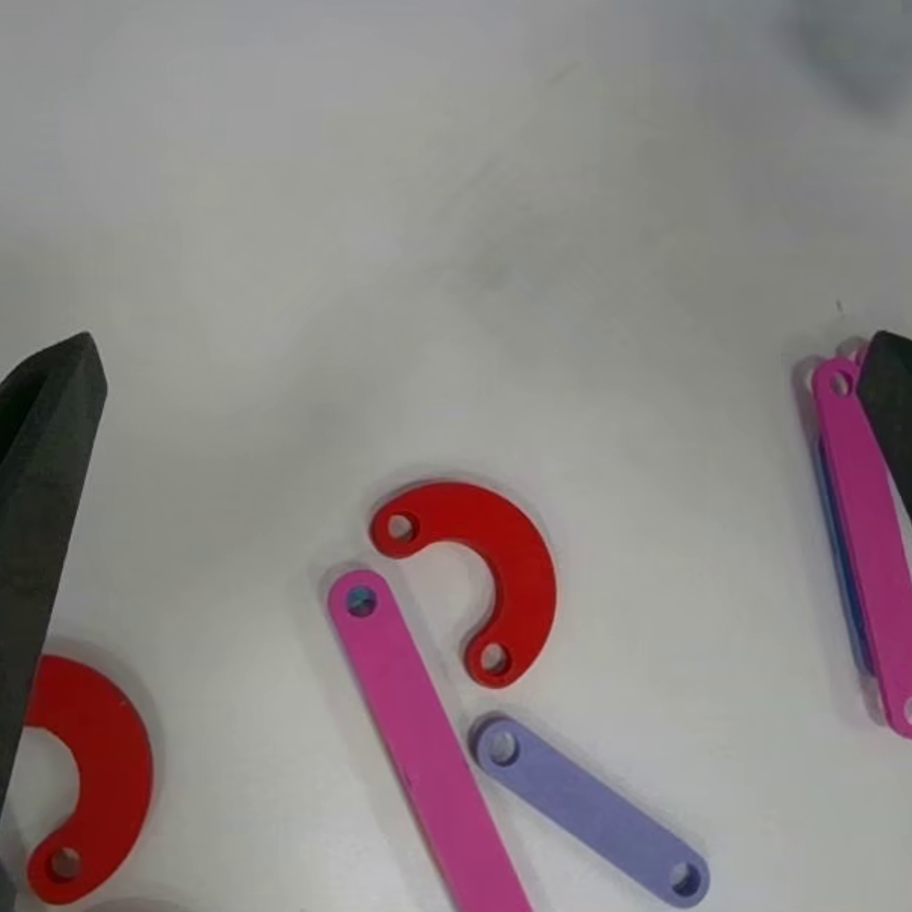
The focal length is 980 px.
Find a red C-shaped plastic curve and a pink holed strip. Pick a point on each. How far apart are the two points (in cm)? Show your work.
Red C-shaped plastic curve: pixel (80, 710), depth: about 27.7 cm
Pink holed strip: pixel (389, 670), depth: about 29.4 cm
Gap in the image plane: about 8.8 cm
Depth gap = 29.4 - 27.7 = 1.7 cm
Total distance = sqrt(gap in the image plane^2 + depth gap^2) = sqrt(8.8^2 + 1.7^2) = 9.0 cm
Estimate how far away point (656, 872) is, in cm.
30.1
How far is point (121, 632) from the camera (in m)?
0.29
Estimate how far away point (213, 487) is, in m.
0.30
